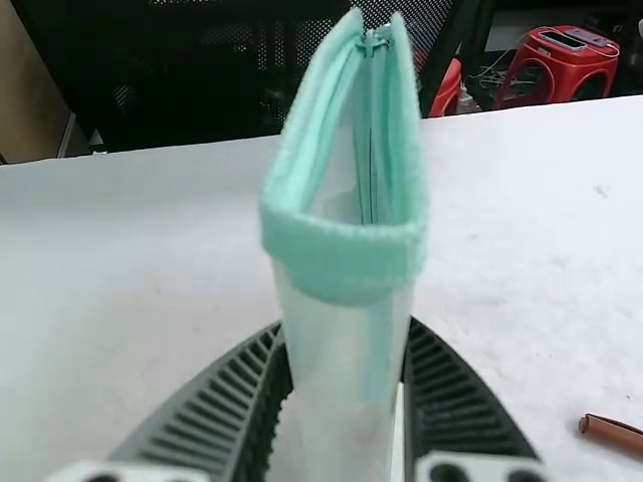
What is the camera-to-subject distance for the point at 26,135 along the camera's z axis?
52.18 inches

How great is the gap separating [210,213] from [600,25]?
243.0 centimetres

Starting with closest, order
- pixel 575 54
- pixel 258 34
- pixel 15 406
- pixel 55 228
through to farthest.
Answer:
pixel 15 406 → pixel 55 228 → pixel 258 34 → pixel 575 54

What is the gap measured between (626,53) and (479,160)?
5.411 feet

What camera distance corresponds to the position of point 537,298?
1.158ft

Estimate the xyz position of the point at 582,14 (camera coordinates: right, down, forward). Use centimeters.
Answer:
(130.7, -114.4, 228.1)

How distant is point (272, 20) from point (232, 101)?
0.413ft

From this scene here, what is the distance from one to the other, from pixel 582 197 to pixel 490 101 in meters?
1.792

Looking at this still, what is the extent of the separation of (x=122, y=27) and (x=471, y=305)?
1.665 feet

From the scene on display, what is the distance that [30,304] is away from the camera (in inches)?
13.70

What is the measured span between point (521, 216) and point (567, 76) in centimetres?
155.3

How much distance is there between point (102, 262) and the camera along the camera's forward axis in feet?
1.245

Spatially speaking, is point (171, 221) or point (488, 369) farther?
point (171, 221)

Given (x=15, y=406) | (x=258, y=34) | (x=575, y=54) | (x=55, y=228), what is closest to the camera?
(x=15, y=406)

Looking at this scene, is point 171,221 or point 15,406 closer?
point 15,406

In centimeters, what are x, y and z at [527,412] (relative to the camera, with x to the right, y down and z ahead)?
(12.8, 10.7, 28.5)

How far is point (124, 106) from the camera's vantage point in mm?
641

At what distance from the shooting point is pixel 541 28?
180.5 centimetres

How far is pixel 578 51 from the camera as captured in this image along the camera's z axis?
163.3cm

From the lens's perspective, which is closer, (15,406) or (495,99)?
(15,406)

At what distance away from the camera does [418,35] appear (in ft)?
1.868

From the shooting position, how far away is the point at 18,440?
10.71 inches

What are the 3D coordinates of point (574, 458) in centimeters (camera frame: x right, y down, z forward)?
(14.6, 12.6, 26.4)
